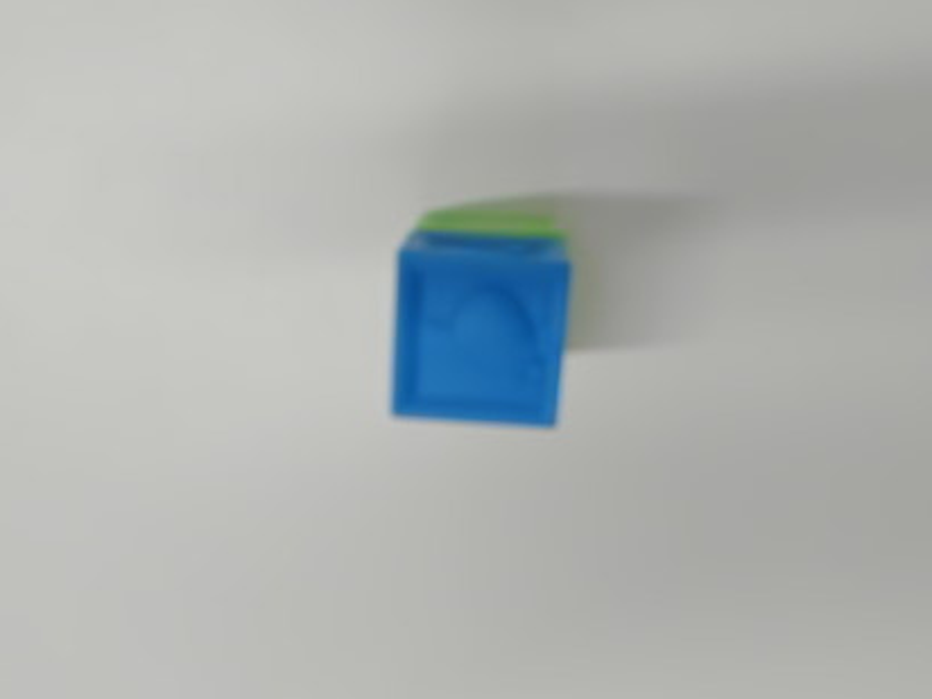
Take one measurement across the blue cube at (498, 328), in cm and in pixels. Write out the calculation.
Real size ≈ 5.3 cm
Endpoints: (397, 323), (565, 332)
Size in the image = sqrt((565 - 397)^2 + (332 - 323)^2) = 168 px
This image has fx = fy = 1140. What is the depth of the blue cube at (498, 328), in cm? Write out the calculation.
Distance = focal length * real size / size in the image = 1140 * 5.3 / 168 = 36.0 cm
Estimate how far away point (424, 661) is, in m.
0.509
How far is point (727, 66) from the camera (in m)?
0.436
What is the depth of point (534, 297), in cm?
35.6
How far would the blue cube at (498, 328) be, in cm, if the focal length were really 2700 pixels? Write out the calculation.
Distance = focal length * real size / size in the image = 2700 * 5.3 / 168 = 85.2 cm
